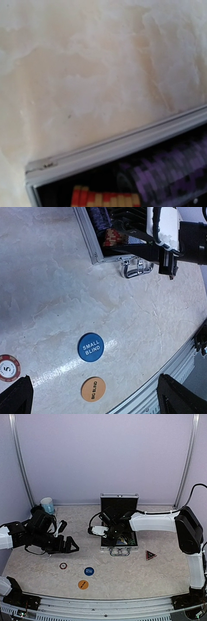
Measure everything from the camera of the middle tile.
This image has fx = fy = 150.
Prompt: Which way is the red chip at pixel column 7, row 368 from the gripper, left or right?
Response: Left.

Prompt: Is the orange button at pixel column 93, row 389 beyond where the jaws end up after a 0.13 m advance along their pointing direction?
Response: No.

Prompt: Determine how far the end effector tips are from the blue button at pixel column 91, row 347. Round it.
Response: 15 cm.

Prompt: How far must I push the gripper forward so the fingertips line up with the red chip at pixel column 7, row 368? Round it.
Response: 7 cm.

